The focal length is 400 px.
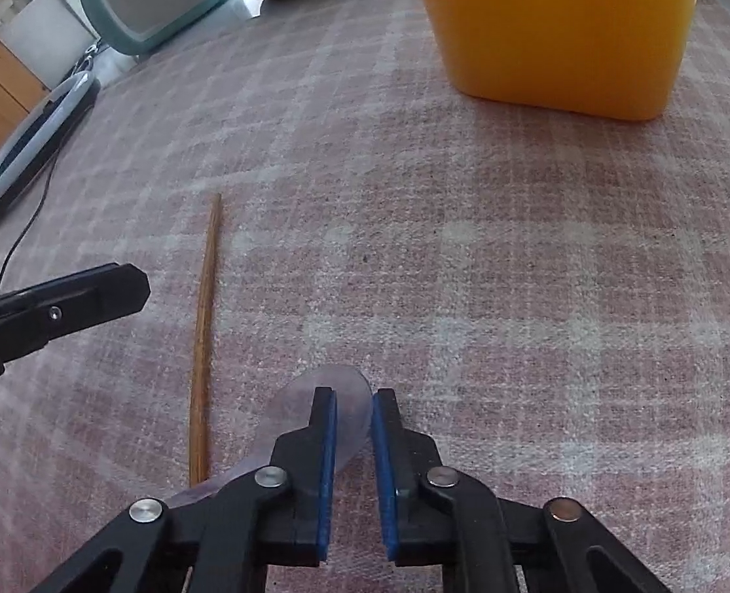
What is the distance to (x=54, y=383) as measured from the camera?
182 mm

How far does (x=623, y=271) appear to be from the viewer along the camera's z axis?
4.79 inches

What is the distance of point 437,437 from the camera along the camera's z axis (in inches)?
4.67

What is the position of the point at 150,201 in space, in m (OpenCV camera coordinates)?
(-0.132, -0.059, 0.219)

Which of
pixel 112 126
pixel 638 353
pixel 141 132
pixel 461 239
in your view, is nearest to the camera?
pixel 638 353

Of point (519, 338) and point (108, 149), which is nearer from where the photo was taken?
point (519, 338)

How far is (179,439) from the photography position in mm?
144

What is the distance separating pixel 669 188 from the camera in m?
0.127

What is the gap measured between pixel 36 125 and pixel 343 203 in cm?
59.3

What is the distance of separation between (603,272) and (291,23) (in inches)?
11.95

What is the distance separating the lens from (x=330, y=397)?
0.372 ft

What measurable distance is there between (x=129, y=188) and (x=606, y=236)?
0.910 feet

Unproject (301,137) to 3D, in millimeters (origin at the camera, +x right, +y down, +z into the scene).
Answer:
(-33, -84, 199)

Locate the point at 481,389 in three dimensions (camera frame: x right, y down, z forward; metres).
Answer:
(0.037, 0.029, 0.121)

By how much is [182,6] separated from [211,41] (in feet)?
0.415

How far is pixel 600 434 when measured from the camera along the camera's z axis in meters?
0.103

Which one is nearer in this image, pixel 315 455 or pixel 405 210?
pixel 315 455

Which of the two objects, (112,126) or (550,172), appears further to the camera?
(112,126)

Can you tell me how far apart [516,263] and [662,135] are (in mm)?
106

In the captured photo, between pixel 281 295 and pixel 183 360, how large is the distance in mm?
53

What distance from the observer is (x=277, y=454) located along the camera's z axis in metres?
0.087

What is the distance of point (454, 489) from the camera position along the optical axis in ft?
0.241

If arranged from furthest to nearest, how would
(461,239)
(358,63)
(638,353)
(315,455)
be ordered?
(358,63)
(461,239)
(638,353)
(315,455)
